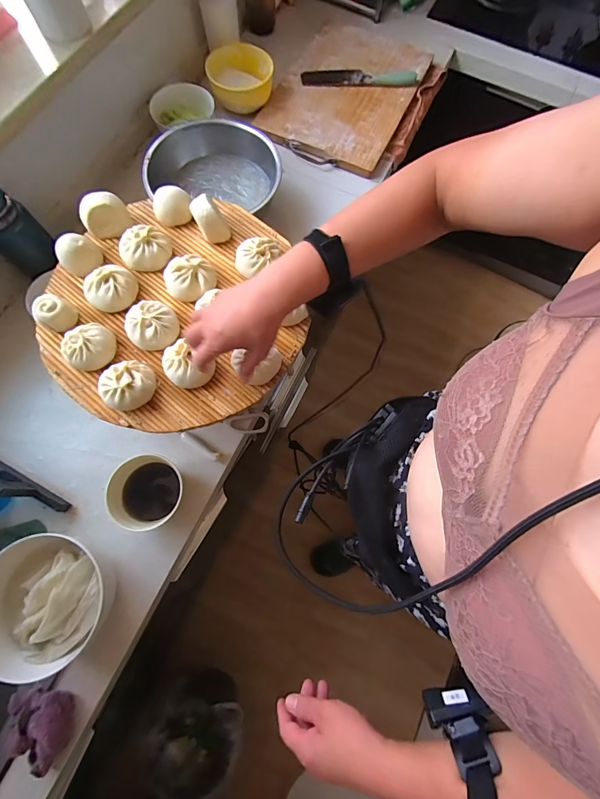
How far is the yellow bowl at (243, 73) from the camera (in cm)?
79.5
